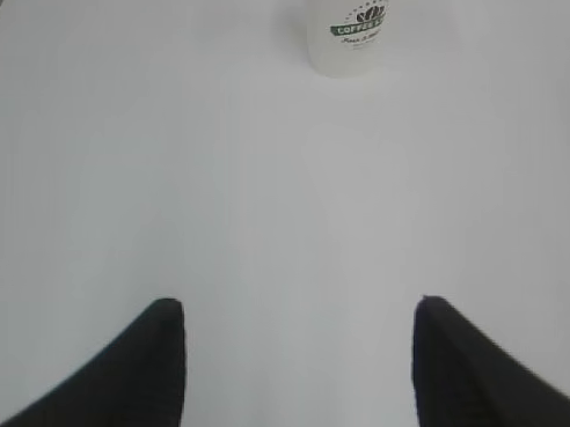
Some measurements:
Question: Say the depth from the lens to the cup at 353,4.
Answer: ~429 millimetres.

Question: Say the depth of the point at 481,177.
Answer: ~435 millimetres.

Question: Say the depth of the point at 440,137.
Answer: ~459 millimetres.

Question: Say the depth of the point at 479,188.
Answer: ~429 millimetres.

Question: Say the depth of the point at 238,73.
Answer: ~505 millimetres.

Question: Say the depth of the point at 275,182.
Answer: ~432 millimetres.

